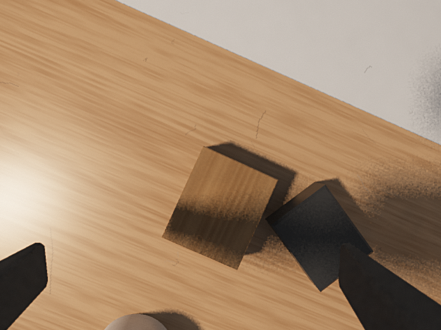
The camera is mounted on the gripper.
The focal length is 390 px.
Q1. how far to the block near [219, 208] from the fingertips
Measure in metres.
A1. 0.062 m

